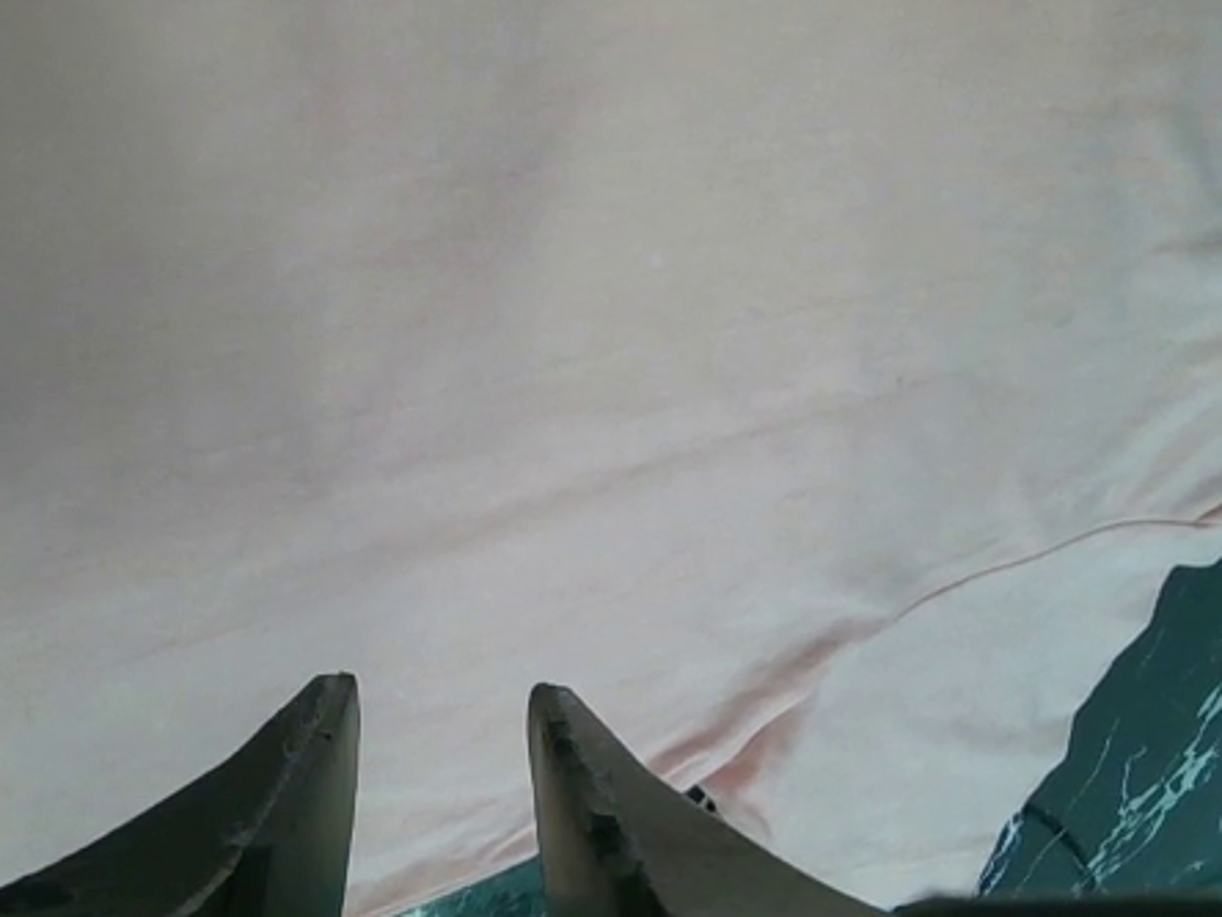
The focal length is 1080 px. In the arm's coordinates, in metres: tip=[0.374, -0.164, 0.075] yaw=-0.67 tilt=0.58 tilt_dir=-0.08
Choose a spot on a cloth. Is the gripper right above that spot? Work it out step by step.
Cloth: pixel (747, 320)
Going straight down, the gripper lands at: (286, 511)
Offset right in the image ≈ 0.101 m
Offset up in the image ≈ 0.020 m
Image right, in the arm's axes = (cos(yaw), sin(yaw)) = (cos(-0.67), sin(-0.67)) = (0.784, -0.621)
Image up, in the arm's axes = (-sin(yaw), cos(yaw)) = (0.621, 0.784)
Move = offset right × image right + offset up × image up = 0.101 × (0.784, -0.621) + 0.020 × (0.621, 0.784) = (0.092, -0.047) m
New position = tip + move = (0.374, -0.164) + (0.092, -0.047) = (0.466, -0.211) m
Length of the move = √(0.092² + (-0.047)²) = 0.103 m
Lined up (within 0.02 m)? 0.103 ≥ 0.02, so no
